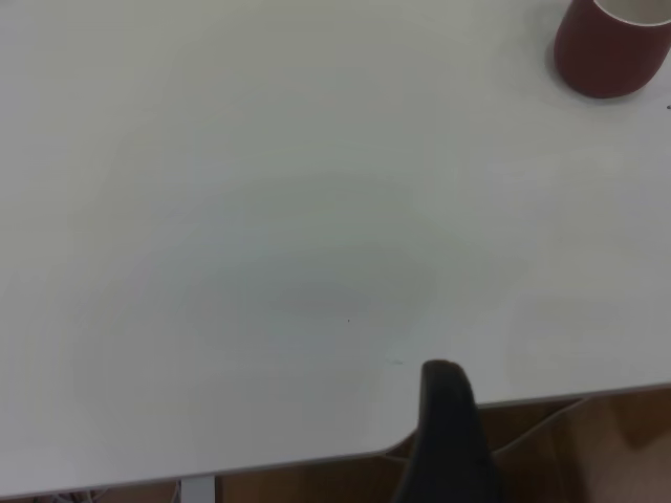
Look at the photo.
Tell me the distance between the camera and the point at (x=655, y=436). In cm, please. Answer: approx. 120.0cm
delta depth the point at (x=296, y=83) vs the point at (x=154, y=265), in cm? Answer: approx. 7.9cm
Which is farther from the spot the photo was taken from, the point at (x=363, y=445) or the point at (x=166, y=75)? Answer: the point at (x=166, y=75)
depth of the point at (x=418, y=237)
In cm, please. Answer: approx. 51.6cm
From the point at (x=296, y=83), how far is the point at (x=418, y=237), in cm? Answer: approx. 18.8cm
